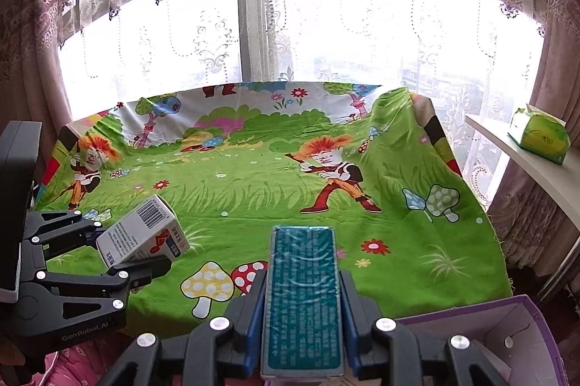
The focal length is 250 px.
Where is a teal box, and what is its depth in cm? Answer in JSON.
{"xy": [301, 335], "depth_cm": 8.2}
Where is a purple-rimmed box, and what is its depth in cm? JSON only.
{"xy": [478, 322], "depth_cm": 23.4}
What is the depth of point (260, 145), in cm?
56.7
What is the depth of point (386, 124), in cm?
46.6
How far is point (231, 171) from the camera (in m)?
0.470
